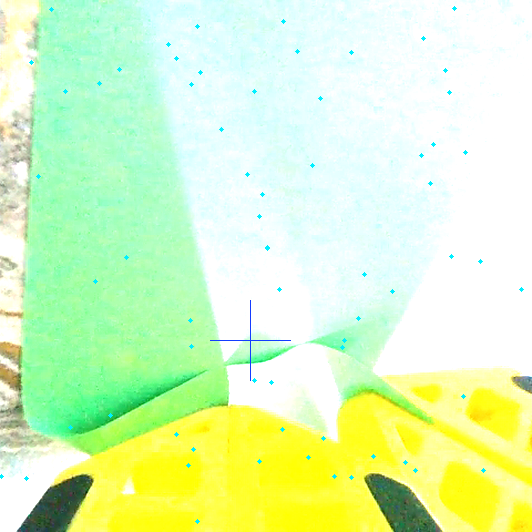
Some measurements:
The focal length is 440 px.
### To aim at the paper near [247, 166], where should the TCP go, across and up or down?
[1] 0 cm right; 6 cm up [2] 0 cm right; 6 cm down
1

